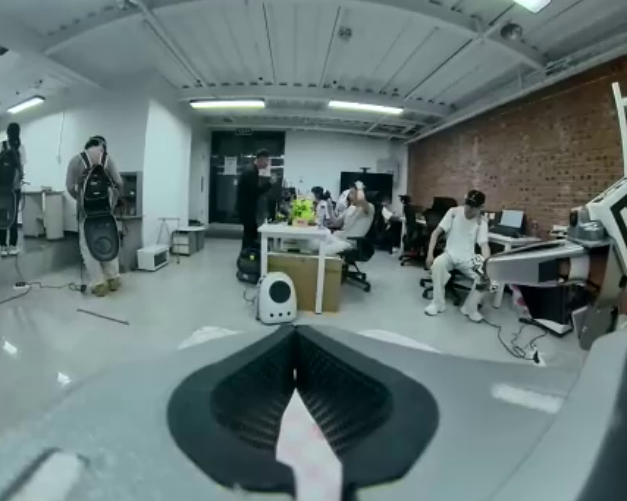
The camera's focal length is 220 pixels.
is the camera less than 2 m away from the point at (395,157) no
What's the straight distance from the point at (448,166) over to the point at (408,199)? approx. 99.8 cm
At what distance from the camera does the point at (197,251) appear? approx. 341.5 cm
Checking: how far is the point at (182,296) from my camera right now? approx. 197.8 cm
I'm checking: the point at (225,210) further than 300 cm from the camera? yes
